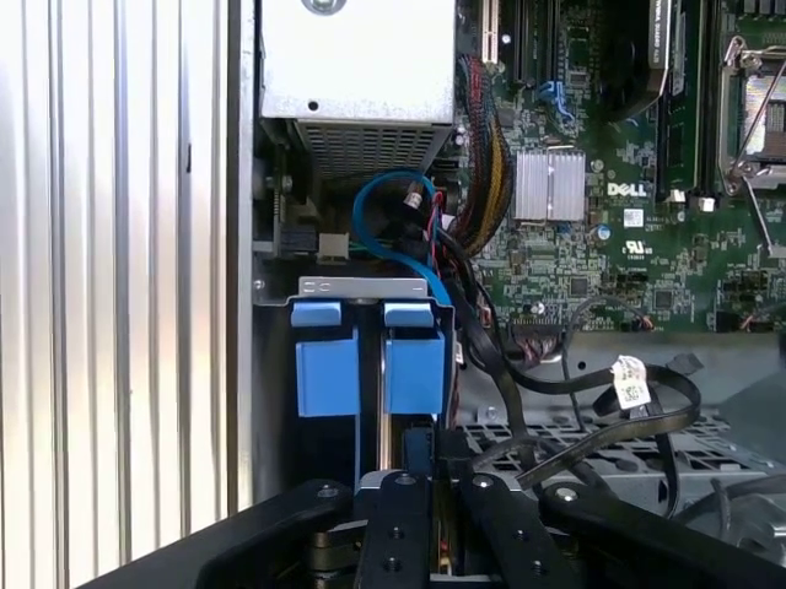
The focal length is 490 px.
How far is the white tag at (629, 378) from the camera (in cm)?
19.8
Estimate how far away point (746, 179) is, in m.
0.30
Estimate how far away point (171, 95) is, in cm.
31.4
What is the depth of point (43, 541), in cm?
31.7
